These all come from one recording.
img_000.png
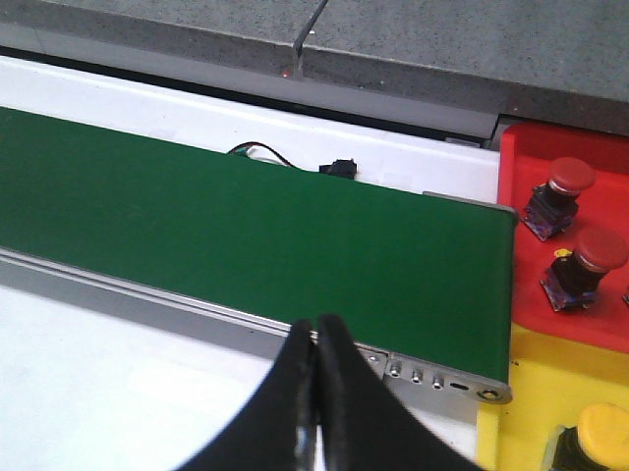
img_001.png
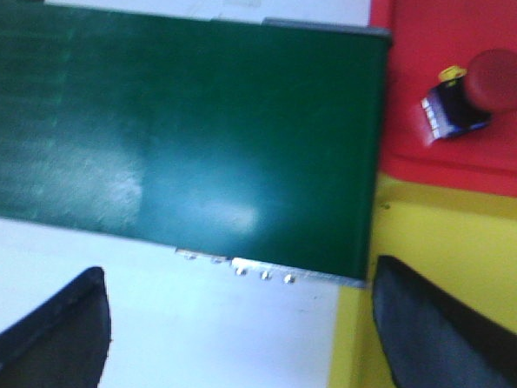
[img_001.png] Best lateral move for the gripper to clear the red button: left.
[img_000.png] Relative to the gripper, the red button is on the right.
